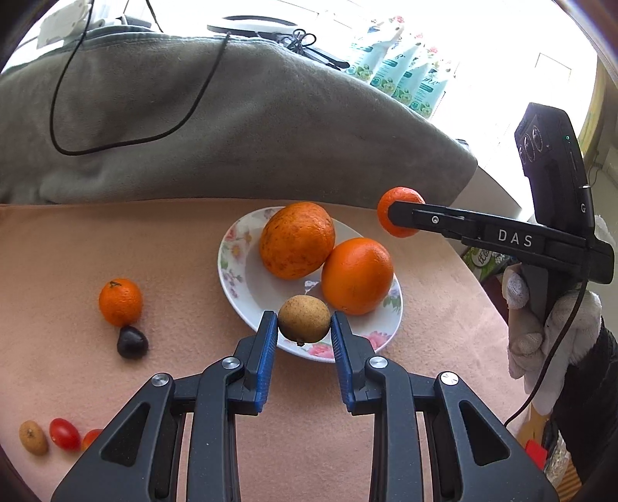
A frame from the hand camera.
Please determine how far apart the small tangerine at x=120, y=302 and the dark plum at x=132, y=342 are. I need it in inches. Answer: Around 1.1 inches
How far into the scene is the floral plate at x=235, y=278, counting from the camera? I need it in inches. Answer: Around 7.2 inches
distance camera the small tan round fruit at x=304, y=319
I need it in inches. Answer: Around 4.5 inches
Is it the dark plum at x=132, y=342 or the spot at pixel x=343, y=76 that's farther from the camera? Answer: The spot at pixel x=343, y=76
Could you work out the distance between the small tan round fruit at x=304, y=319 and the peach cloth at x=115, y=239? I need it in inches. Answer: Around 8.0 inches
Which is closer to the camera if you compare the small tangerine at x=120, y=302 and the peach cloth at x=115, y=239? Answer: The small tangerine
